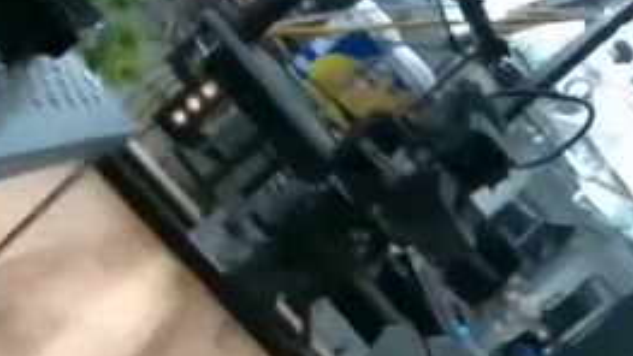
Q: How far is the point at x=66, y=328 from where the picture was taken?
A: It's roughly 51 centimeters from the lens.
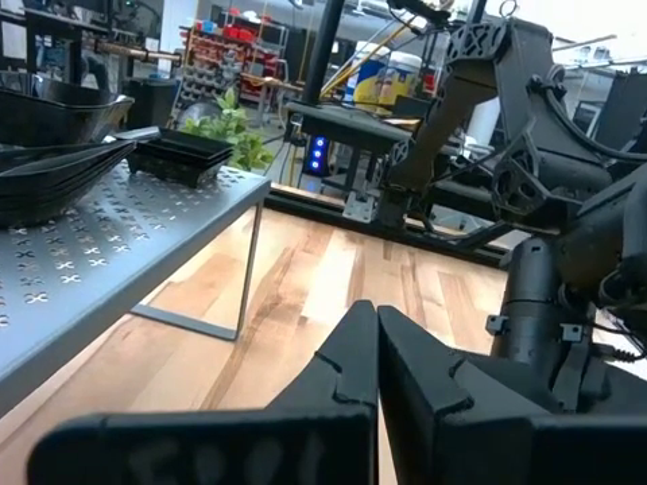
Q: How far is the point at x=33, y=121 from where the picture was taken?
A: It's roughly 28 centimeters from the lens.
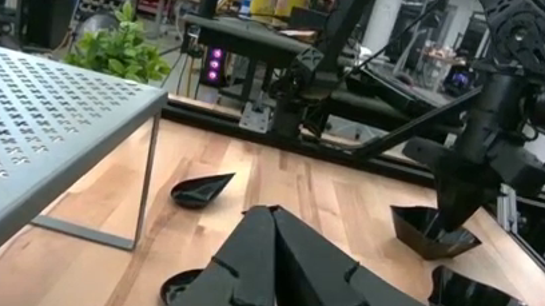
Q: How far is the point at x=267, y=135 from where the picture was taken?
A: It's roughly 75 centimeters from the lens.
